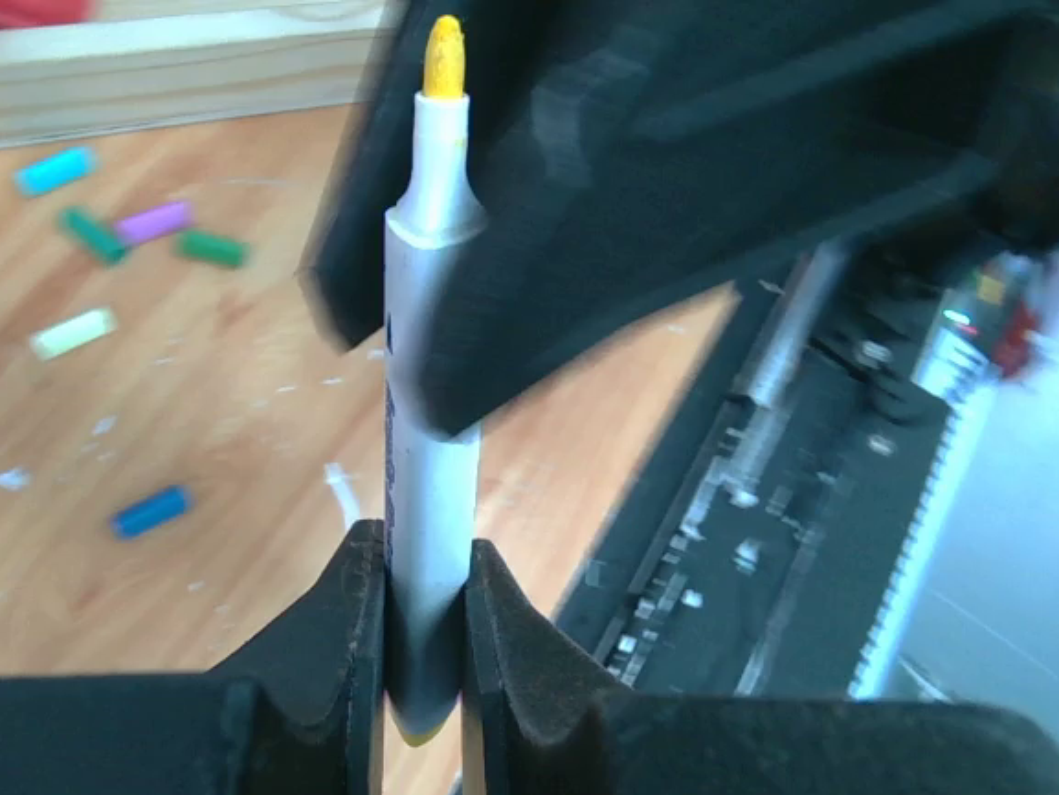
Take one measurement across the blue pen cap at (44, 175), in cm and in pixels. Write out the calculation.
Real size ≈ 3.4 cm
Edge pixels: (19, 187), (92, 155)
Size in pixels = √((92 − 19)² + (187 − 155)²) = 80 px
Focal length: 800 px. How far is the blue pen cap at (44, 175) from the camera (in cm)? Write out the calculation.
Depth = focal length × real size ÷ size in pixels = 800 × 3.4 ÷ 80 = 34.0 cm
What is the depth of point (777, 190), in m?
0.100
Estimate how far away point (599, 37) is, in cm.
7.4
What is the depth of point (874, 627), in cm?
40.7
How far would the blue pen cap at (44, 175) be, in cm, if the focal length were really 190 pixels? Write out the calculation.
Depth = focal length × real size ÷ size in pixels = 190 × 3.4 ÷ 80 = 8.1 cm
